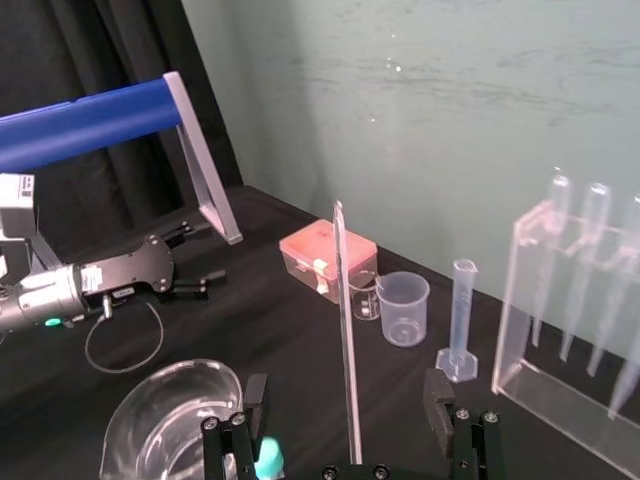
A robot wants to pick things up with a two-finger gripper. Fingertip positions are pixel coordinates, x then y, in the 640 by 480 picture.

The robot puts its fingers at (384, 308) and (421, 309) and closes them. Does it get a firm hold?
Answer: No

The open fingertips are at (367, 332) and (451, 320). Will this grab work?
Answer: No

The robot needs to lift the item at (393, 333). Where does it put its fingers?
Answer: [[369, 308], [437, 309]]

